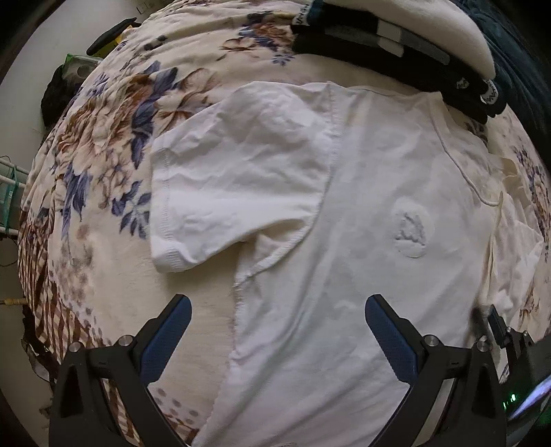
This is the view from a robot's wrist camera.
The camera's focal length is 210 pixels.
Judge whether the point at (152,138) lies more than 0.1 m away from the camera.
yes

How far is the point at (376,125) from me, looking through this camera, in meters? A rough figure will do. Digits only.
0.21

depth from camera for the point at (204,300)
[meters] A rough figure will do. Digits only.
0.19

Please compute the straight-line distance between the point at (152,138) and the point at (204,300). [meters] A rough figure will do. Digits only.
0.21

